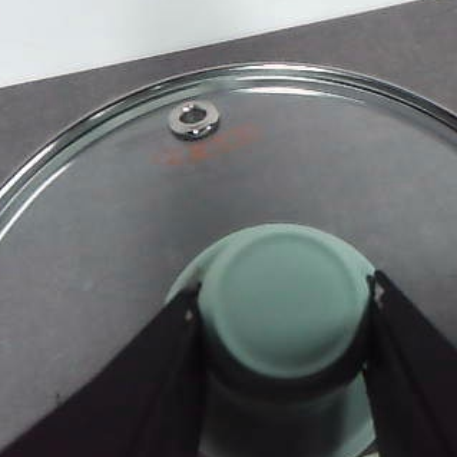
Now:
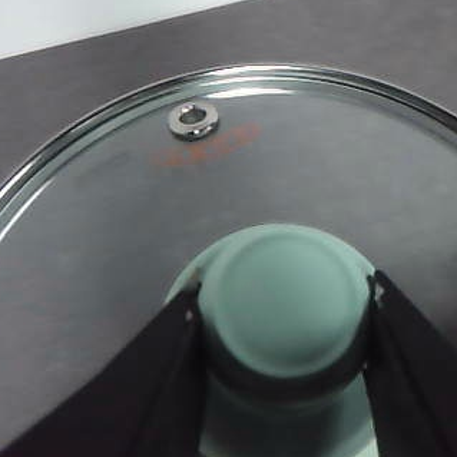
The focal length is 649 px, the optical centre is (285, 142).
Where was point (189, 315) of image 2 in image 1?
on the gripper
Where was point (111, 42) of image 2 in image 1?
[220, 52]
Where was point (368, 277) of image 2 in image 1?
on the gripper
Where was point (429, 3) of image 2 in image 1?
out of view
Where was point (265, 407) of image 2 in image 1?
on the gripper
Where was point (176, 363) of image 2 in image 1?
on the gripper
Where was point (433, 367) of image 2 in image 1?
on the gripper
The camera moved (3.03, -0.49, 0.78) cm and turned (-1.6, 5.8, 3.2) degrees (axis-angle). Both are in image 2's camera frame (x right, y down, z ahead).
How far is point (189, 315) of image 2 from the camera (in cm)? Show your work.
In image 1: it moves with the camera, so can't triangulate
Estimated depth ≈ 10.4 cm
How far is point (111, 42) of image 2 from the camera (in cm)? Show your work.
In image 1: (220, 52)
Lens distortion: small
With the camera's turn undone = (220, 52) rotated by (1.6, -5.8, -3.2) degrees = (147, 38)
Shift in x = 147 − 111 = 36 px
Pixels from centre = 147 − 285 = -138 px
Depth = (focal length × move right − pixels from centre × move ahead) / shift = (649 × 3.03 − (-138) × 0.78) / 36 = (1966.47 − (-107.64)) / 36 = 2074.11 / 36 = 57.6 cm
